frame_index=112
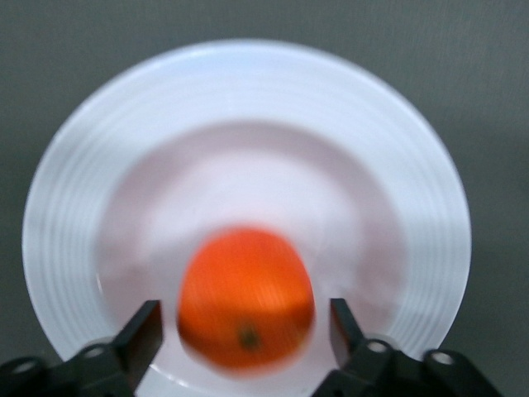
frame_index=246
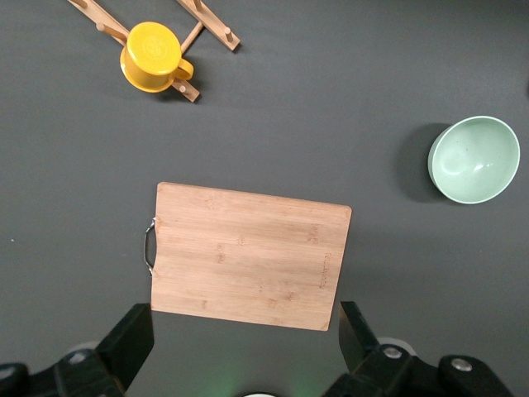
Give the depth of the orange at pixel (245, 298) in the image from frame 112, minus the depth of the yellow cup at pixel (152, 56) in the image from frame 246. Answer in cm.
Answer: -26.9
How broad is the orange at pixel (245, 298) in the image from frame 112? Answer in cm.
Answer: 6.1
